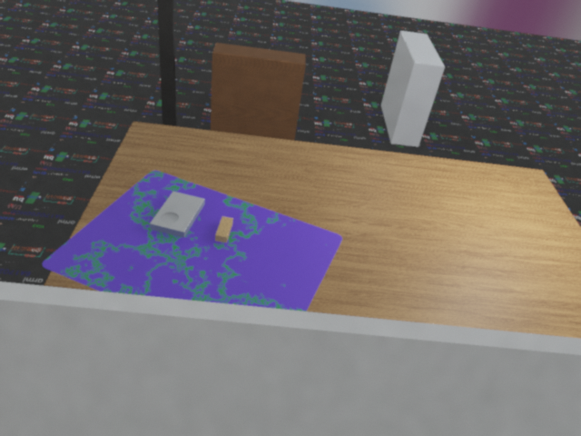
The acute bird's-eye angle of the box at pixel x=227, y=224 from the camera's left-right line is 83°.
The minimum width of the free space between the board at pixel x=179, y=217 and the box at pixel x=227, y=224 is 0.06 metres.
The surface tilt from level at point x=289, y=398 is 90°.
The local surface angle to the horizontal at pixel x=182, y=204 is 0°.
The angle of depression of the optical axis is 39°.
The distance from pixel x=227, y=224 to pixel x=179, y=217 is 0.10 metres.
